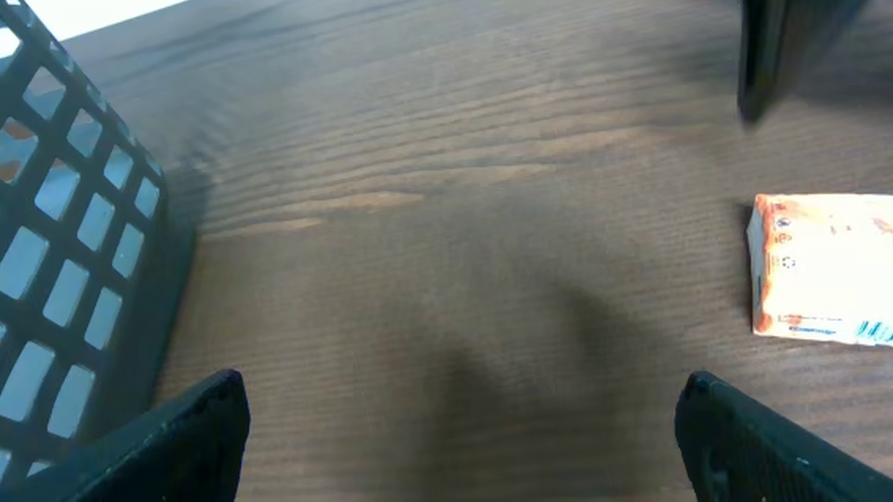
4in forward along the gripper axis — would that still leave it short of the orange box near (857, 289)? (yes/no)

no

Where does the orange box near (857, 289) sit, left or right, with respect to the gripper?

right

